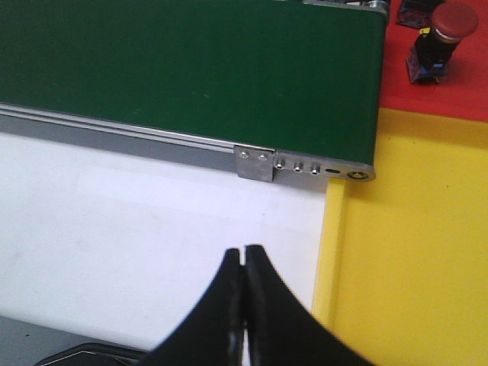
How far ahead of your fingertips is the red pushbutton at [454, 19], counting only the way the gripper faces in centimetres? Digits only. 23.8
from the fingertips, is the yellow tray at [402, 285] under 10 centimeters away
(Y/N) N
For the next grasp on the red pushbutton at [454, 19], shift left or shift right? right
